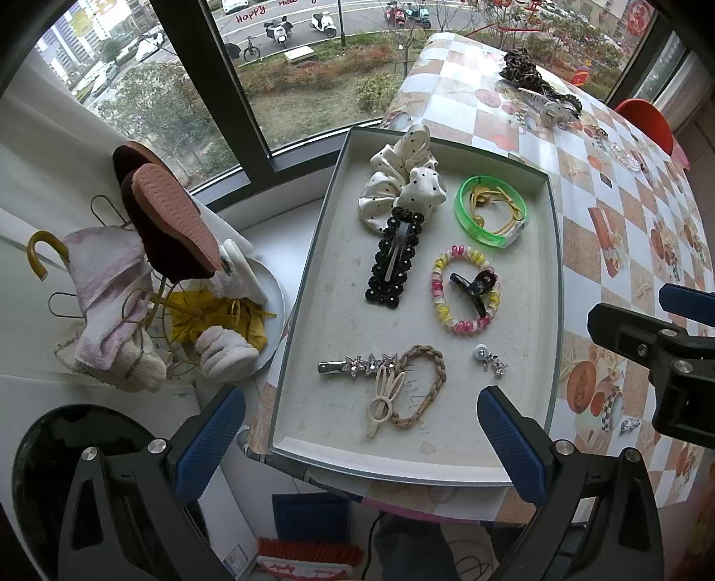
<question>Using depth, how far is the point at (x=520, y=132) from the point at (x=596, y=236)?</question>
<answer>about 6.6 in</answer>
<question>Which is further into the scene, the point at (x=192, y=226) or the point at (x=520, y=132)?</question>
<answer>the point at (x=192, y=226)</answer>
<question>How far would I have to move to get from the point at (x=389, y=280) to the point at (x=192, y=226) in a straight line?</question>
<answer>about 12.6 in</answer>
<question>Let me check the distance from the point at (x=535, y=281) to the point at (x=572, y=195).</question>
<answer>about 6.0 in</answer>
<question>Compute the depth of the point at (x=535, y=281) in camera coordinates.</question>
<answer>about 9.0 in</answer>
